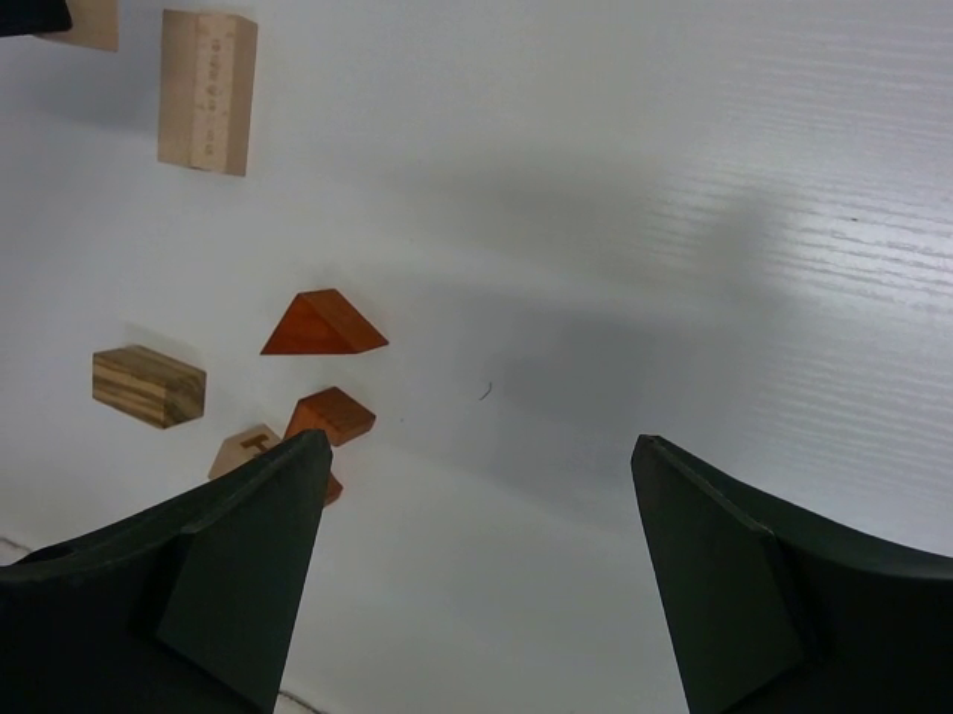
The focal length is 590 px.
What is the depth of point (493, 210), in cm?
25.8
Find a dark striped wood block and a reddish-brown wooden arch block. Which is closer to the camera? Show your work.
Dark striped wood block: at (154, 387), depth ~ 32.4 cm
Reddish-brown wooden arch block: at (322, 323), depth ~ 27.1 cm
Comparison: 27.1 < 32.4
Closer to the camera: reddish-brown wooden arch block
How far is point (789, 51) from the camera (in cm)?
20.4
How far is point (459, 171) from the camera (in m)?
0.260
